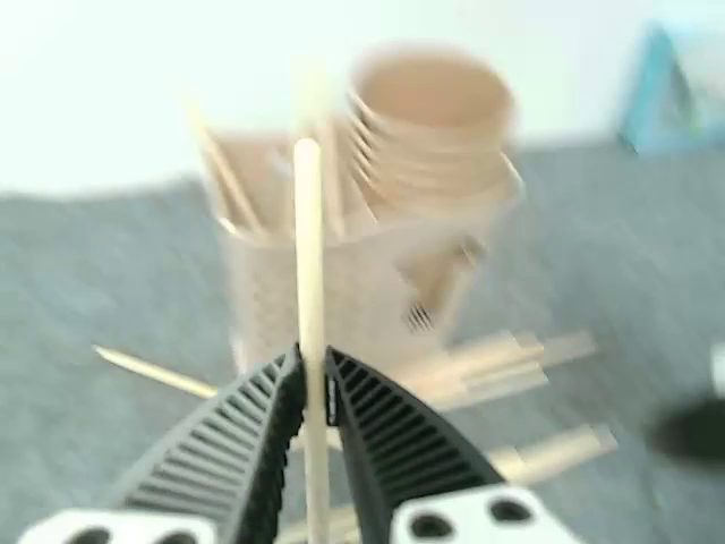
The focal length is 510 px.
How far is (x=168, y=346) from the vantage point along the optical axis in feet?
1.24

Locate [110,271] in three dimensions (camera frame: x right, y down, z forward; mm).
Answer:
(-189, 0, 402)

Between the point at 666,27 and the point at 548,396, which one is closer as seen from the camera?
the point at 548,396

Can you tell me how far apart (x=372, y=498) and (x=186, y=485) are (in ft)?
0.10

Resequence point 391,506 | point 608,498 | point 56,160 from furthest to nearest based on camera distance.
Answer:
point 56,160 > point 608,498 > point 391,506

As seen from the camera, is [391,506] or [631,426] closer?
[391,506]

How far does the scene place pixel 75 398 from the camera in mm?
345

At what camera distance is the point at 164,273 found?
0.41 metres

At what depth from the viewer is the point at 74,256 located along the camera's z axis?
0.41 m

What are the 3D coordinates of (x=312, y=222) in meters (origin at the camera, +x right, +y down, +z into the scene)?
(-0.010, -0.012, 0.127)

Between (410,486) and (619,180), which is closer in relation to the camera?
(410,486)

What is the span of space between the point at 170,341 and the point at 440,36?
0.37m

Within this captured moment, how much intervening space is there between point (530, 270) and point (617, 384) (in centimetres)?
10.5

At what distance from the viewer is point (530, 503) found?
0.08 meters

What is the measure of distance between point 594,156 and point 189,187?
386 mm

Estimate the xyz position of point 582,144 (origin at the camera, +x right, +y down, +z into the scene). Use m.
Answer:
(0.228, -0.126, 0.512)

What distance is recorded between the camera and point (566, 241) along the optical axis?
0.44 metres

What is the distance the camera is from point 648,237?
1.492 feet

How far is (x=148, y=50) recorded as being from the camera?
0.44m

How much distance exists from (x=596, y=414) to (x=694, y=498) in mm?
76

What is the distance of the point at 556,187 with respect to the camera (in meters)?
0.47

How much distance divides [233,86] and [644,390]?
0.42 metres

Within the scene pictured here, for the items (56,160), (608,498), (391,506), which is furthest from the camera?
(56,160)
